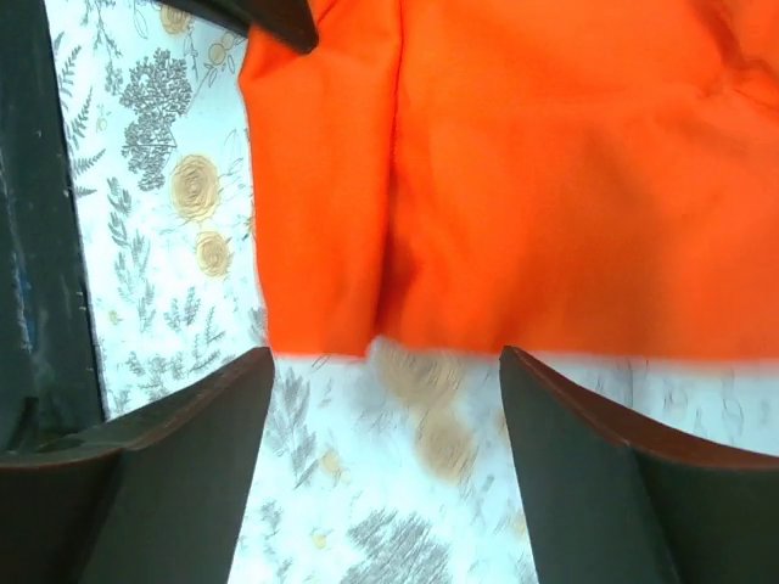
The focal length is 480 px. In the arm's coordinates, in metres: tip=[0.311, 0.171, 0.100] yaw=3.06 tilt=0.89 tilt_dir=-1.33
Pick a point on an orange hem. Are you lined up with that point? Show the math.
Orange hem: pixel (548, 183)
Spot straight below the gripper: (447, 332)
Gap right in the picture ≈ 0.044 m
Gap up in the picture ≈ 0.064 m
Picture right, in the arm's axes = (cos(yaw), sin(yaw)) = (cos(3.06), sin(3.06)) = (-0.997, 0.082)
Picture up, in the arm's axes = (-sin(yaw), cos(yaw)) = (-0.082, -0.997)
Move = gap right * picture right + gap up * picture up = 0.044 * (-0.997, 0.082) + 0.064 * (-0.082, -0.997) = (-0.049, -0.060) m
Goal = tip + move = (0.311, 0.171) + (-0.049, -0.060) = (0.262, 0.111) m
Length of the move = sqrt((-0.049)^2 + (-0.060)^2) = 0.077 m
Lined up (within 0.02 m)? 0.077 >= 0.02, so no
